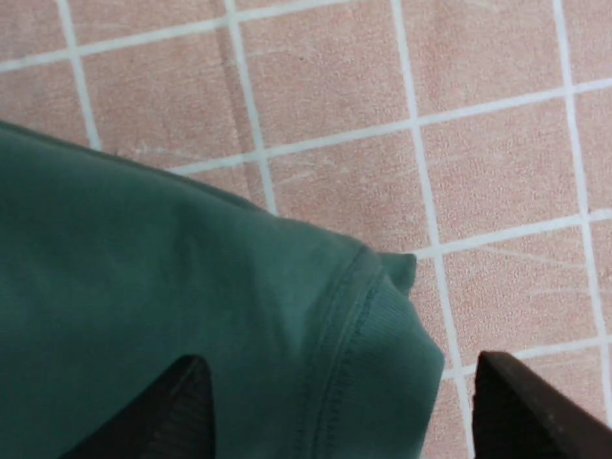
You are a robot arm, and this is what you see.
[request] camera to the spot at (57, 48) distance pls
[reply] 17.9 cm.
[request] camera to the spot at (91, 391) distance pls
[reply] 17.8 cm.
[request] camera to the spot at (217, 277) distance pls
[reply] 17.4 cm.
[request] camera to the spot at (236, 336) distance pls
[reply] 17.4 cm.
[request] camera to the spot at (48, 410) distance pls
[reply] 17.8 cm.
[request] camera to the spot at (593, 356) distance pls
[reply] 19.3 cm.
